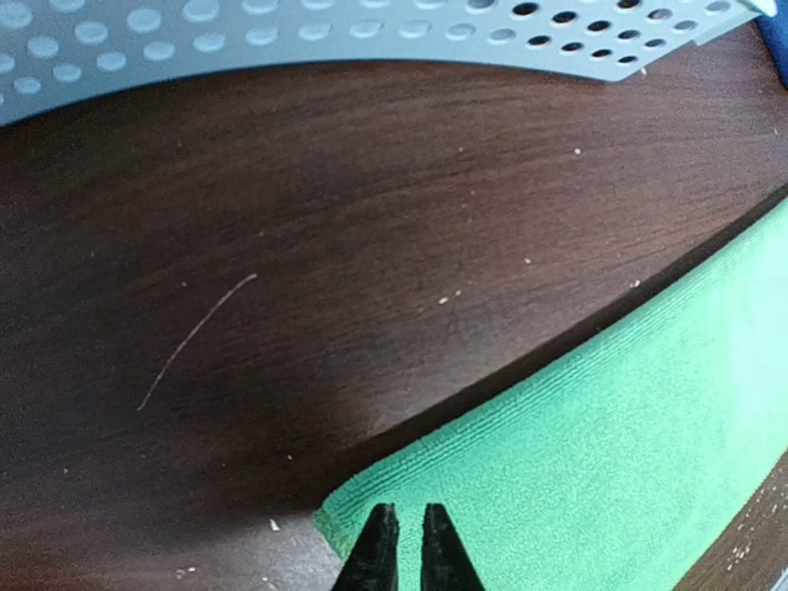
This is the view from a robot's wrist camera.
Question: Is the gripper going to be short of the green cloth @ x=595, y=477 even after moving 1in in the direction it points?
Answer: Yes

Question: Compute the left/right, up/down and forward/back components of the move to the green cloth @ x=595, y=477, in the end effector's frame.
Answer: Right 2.8in, down 1.2in, forward 1.5in

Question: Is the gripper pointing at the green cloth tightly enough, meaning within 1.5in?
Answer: No

